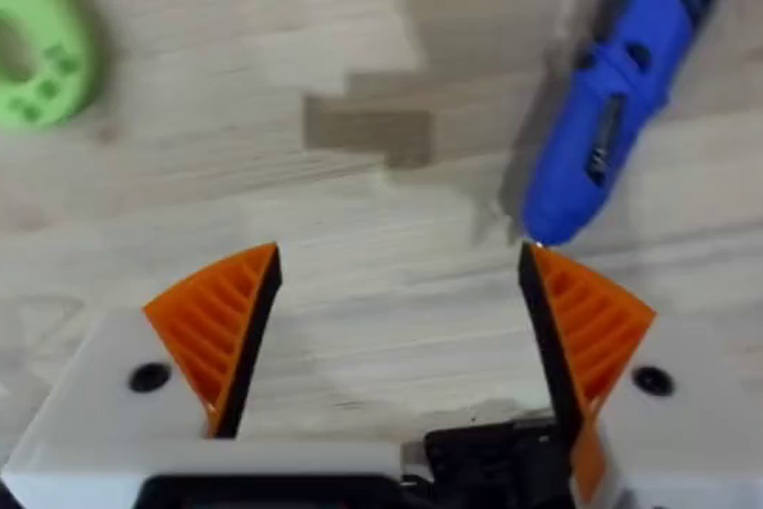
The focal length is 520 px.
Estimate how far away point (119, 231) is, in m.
0.360
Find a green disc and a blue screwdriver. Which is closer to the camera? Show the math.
Green disc: at (26, 94), depth ≈ 29.9 cm
Blue screwdriver: at (647, 28), depth ≈ 26.4 cm
Comparison: 26.4 < 29.9
Closer to the camera: blue screwdriver
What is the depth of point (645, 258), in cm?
36.4
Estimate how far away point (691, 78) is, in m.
0.309
